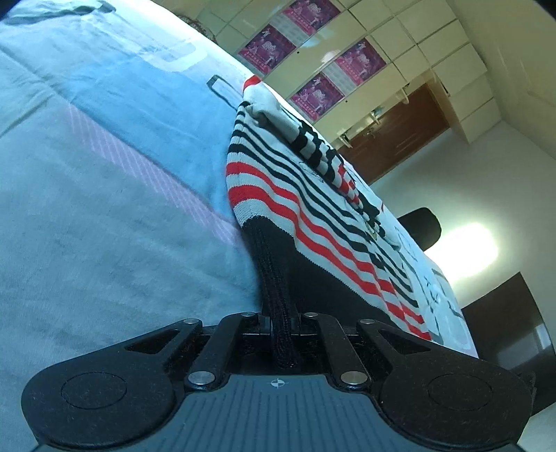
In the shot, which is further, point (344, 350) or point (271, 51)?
point (271, 51)

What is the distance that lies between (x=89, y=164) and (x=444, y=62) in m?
3.583

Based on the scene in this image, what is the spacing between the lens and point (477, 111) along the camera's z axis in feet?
8.198

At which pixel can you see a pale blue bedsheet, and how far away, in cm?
(104, 174), 11.4 cm

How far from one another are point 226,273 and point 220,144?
0.481 ft

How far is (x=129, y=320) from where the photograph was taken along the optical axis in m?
0.093

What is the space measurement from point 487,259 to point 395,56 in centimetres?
246.3

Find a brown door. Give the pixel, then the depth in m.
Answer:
(400, 146), 3.508 m

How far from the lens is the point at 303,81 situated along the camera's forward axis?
7.750ft

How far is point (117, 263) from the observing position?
0.101 m

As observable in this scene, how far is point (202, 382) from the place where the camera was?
0.192 feet

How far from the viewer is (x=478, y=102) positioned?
2389 mm

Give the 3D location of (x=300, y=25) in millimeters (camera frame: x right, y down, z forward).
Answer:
(222, -2159, 1890)

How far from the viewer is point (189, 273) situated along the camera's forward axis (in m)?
0.131

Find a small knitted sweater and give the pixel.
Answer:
(299,209)

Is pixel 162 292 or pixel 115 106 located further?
pixel 115 106

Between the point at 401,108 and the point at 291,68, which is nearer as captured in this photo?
the point at 291,68

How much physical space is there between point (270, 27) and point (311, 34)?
421 millimetres

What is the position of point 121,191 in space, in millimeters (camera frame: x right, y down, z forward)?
(-84, -28, 119)

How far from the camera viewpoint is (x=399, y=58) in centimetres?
210.7
